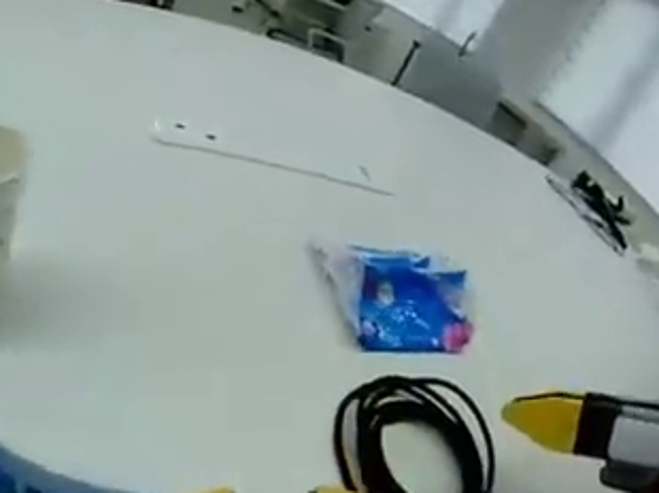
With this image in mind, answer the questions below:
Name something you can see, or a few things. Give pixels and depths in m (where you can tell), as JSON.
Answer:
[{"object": "blue snack packet", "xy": [398, 298], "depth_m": 0.357}, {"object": "coiled black cable", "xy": [419, 451]}, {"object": "white table", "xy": [177, 277], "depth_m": 0.276}, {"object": "thin white strip", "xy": [264, 151], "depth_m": 0.473}]

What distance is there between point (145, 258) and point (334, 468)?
176 mm

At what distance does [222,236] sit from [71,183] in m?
0.123

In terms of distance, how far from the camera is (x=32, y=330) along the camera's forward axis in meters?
0.195

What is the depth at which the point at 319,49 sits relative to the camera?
9.832 feet

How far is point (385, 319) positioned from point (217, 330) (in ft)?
0.433

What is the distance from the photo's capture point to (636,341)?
69.8cm

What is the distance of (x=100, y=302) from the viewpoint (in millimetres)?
231

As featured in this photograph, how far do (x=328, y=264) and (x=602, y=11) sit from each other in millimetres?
3113

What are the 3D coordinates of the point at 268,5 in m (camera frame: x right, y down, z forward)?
(-0.408, -1.866, 3.089)

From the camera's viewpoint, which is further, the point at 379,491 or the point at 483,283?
the point at 483,283

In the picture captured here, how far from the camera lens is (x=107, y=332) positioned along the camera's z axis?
219 mm

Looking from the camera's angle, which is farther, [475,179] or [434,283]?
[475,179]

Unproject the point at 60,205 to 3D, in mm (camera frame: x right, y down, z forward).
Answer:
(-184, -33, 271)

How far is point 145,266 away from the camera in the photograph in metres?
0.270

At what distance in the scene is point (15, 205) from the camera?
180mm

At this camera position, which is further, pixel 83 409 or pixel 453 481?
pixel 453 481

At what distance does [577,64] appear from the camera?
2.466 m
